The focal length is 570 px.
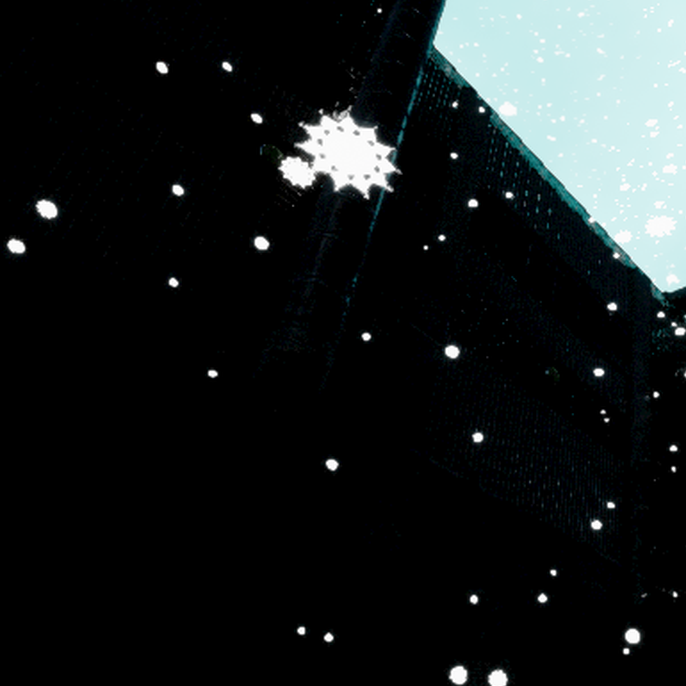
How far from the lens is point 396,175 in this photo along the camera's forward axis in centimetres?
1262

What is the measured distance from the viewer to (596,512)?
1290 centimetres

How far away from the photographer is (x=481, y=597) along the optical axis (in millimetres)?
9984

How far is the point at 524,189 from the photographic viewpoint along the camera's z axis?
1567cm

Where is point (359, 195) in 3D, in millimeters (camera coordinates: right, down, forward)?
(319, -2157, 8885)

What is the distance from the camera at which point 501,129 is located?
15713mm

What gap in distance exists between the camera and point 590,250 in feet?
55.5

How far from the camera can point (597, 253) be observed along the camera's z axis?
56.1 ft

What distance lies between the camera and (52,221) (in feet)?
26.8

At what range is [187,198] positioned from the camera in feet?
31.1
